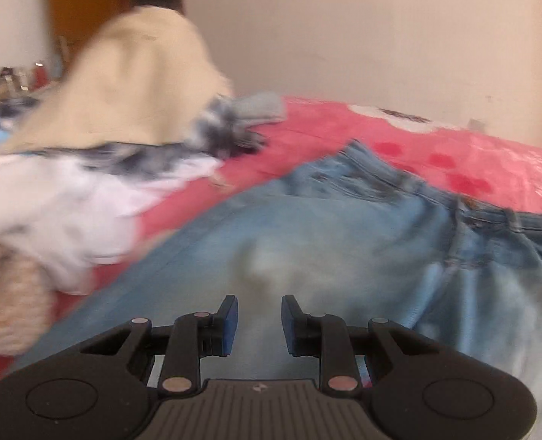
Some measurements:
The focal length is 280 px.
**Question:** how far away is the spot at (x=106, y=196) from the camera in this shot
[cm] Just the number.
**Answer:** 24.4

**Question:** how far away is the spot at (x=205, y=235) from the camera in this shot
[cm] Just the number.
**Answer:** 23.5

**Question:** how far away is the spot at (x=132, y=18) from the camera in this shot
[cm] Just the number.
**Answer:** 25.6

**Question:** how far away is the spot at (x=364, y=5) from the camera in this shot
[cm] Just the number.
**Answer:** 82.6

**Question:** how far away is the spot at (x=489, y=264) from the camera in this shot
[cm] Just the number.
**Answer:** 17.9

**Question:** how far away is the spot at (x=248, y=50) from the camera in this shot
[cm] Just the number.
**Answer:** 127.9

